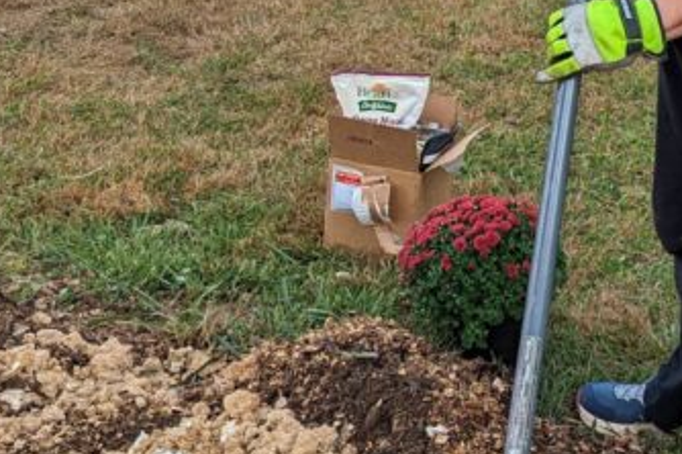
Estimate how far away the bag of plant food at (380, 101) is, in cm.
344.3
